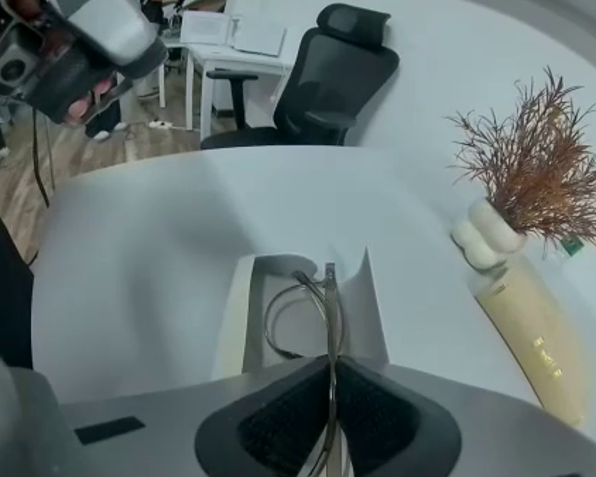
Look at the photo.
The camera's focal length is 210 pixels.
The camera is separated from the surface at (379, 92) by 83 cm.
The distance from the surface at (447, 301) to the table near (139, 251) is 31 cm.
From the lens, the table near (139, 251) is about 16 cm away.
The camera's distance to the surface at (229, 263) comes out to 18 cm.
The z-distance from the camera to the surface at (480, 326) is 18 cm.
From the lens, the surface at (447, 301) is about 20 cm away.
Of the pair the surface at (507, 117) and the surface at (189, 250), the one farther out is the surface at (507, 117).
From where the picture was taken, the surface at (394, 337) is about 16 cm away.
